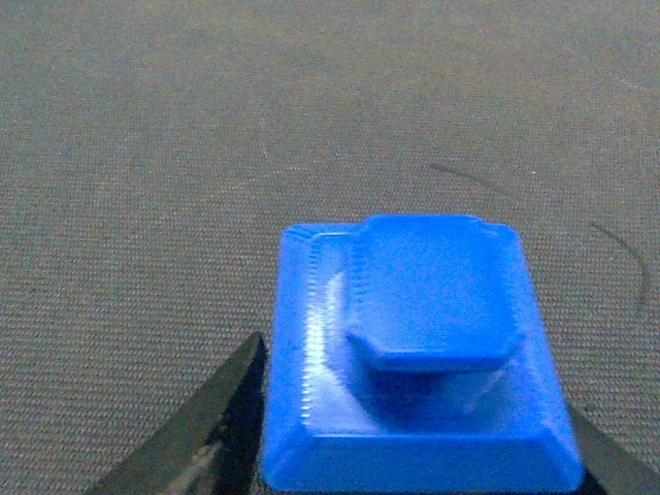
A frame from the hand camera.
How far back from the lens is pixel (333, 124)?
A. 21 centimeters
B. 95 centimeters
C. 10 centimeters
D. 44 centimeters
A.
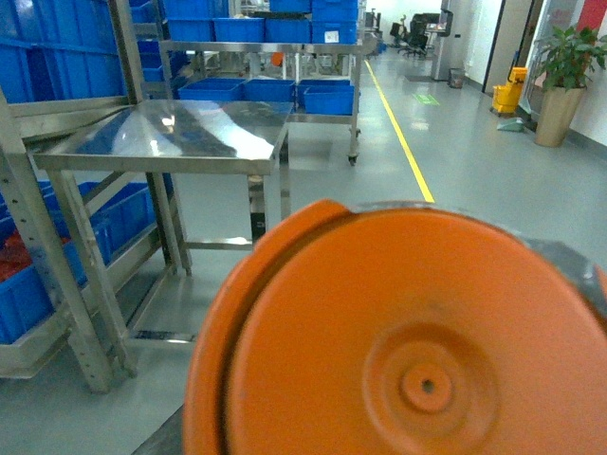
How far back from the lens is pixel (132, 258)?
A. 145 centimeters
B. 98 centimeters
A.
